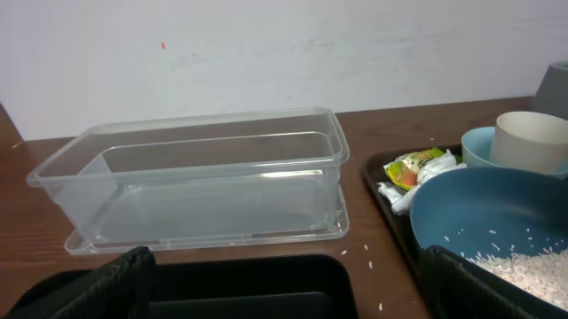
[request] In the photo, compared with the brown tray at (374, 171), is the rice at (537, 273) down or up?
[reply] down
[request] Compared with the rice at (537, 273), is the brown tray at (374, 171) on the right or the left in the picture?
[reply] left
[request] is the rice at (537, 273) farther from the camera than the brown tray at (374, 171) or closer? one word please
[reply] closer
